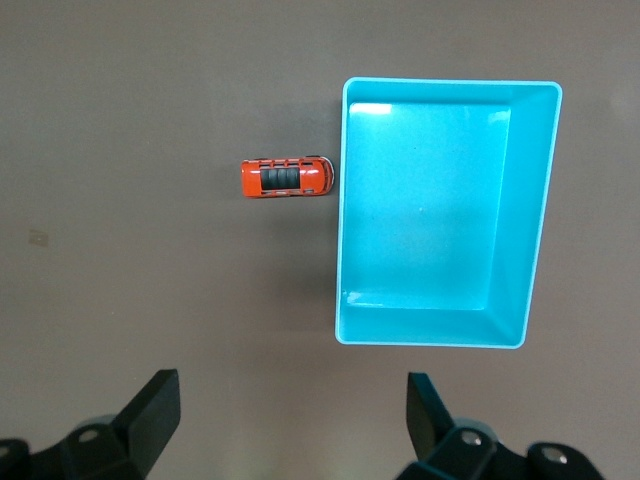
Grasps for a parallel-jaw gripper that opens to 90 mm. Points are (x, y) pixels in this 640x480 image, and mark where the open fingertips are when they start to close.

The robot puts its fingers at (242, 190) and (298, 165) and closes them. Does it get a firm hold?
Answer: No

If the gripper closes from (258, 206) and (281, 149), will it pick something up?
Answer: Yes

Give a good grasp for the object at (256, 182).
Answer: [[287, 151], [290, 200]]

